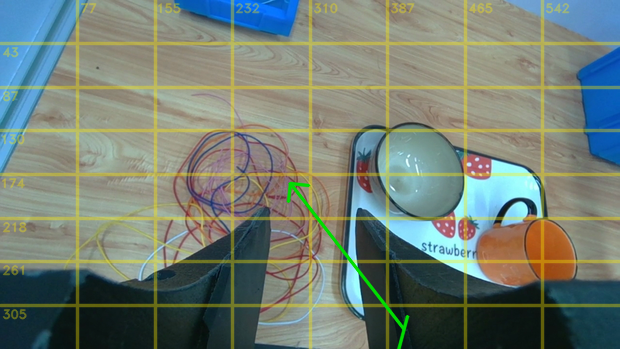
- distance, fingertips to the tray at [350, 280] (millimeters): 270
